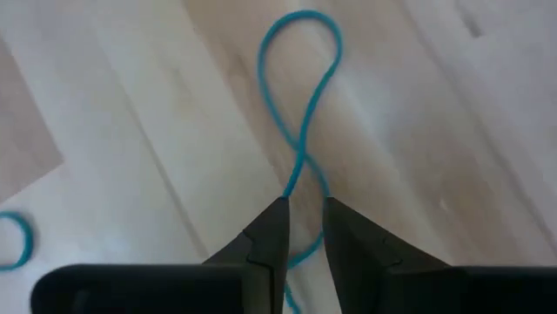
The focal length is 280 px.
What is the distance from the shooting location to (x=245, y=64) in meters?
0.121

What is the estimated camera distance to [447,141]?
4.27 inches

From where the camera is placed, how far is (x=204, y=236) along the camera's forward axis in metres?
0.124

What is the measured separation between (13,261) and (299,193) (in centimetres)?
14.7

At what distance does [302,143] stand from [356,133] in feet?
0.072

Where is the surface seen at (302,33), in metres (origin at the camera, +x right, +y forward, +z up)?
(0.009, 0.117, 0.052)

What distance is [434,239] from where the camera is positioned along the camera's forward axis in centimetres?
10.9

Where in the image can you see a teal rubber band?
(264,78)

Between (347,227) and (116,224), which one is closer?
(347,227)

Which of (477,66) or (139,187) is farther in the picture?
(139,187)

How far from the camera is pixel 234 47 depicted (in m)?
0.121

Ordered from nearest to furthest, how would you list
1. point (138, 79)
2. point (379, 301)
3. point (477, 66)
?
point (379, 301) < point (477, 66) < point (138, 79)

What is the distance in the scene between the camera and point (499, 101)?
0.106 metres

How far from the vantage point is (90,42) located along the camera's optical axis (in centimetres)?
13.2

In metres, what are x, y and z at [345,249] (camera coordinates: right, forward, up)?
(0.018, 0.081, -0.026)

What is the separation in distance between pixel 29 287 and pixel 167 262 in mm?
76

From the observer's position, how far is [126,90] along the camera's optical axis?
129 millimetres

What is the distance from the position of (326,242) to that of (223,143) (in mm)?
59
